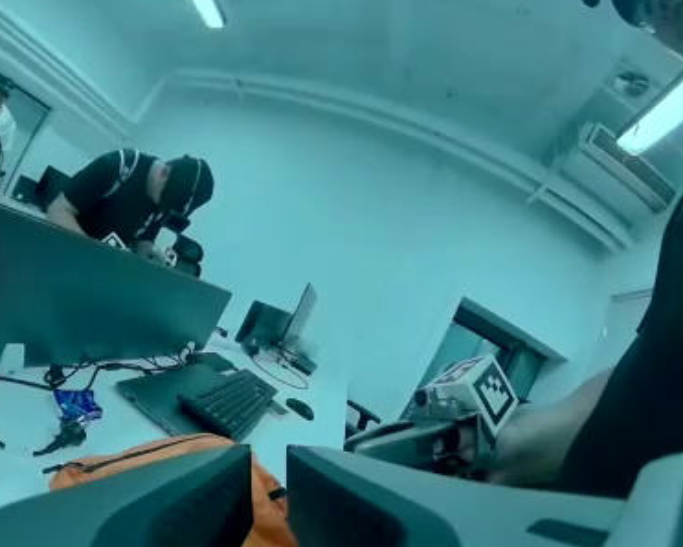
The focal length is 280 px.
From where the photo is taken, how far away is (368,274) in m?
2.270

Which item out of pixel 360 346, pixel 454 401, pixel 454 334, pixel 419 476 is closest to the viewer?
pixel 419 476

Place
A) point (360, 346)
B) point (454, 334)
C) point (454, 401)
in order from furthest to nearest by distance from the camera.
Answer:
1. point (454, 334)
2. point (360, 346)
3. point (454, 401)

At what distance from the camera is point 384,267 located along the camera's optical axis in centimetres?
228.6

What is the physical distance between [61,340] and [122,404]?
0.163 meters

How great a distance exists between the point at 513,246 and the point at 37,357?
2889mm

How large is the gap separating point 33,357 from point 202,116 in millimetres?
3138

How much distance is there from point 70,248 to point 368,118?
2533mm

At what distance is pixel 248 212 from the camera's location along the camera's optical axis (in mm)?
2369

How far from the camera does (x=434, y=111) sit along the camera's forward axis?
247.5 cm

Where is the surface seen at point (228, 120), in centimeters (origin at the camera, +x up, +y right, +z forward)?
(163.6, -108.5, 258.4)

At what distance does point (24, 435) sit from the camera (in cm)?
16.1

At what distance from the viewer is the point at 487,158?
7.387 feet

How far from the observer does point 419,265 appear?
2.296 meters

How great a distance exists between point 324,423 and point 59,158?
3.549 m

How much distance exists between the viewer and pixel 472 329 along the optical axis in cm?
246.6

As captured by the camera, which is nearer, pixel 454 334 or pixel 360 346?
pixel 360 346

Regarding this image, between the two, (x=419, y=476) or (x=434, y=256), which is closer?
(x=419, y=476)

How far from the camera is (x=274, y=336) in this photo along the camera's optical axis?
1537 mm

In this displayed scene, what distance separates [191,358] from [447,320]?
196.8cm

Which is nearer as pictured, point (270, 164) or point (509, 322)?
point (509, 322)

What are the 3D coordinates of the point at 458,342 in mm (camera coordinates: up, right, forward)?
(-584, 1052, 2437)

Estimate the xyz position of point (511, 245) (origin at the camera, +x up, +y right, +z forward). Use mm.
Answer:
(266, 1463, 2353)
